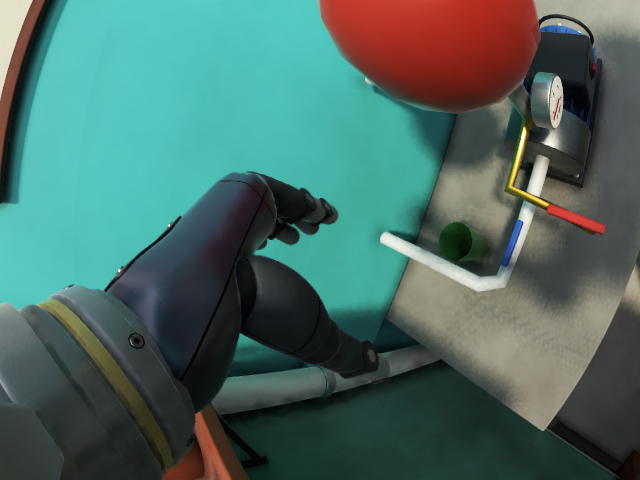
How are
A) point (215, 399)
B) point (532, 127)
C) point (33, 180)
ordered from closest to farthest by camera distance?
point (33, 180), point (532, 127), point (215, 399)

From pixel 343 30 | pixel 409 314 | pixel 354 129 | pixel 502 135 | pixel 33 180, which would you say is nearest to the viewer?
pixel 343 30

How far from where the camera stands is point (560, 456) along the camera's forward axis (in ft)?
1.83

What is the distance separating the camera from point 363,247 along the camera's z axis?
0.66 m

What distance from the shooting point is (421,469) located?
20.12 inches

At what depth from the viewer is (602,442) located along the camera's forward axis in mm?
568

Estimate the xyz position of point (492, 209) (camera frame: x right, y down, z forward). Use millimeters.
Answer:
(371, -66, 601)

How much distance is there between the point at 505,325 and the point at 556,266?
0.16 metres

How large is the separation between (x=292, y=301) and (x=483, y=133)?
703mm

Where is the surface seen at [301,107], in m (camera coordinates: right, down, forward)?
(-0.030, -0.213, 0.472)

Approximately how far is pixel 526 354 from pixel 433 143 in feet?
1.66

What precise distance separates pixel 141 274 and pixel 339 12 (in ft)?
0.73

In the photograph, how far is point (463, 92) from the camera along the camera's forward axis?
0.22 m

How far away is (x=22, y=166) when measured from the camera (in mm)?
270

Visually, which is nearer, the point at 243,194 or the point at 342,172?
the point at 243,194

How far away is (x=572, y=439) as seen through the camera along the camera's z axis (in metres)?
0.62

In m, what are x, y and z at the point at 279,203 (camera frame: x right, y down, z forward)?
(-0.020, -0.018, 0.154)

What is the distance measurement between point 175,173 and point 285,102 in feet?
0.65

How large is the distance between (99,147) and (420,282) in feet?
2.32

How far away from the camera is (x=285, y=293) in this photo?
101 mm

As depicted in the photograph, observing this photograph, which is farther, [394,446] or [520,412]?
[394,446]

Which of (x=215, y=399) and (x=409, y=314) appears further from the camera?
(x=409, y=314)

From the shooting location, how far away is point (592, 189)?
0.43 m
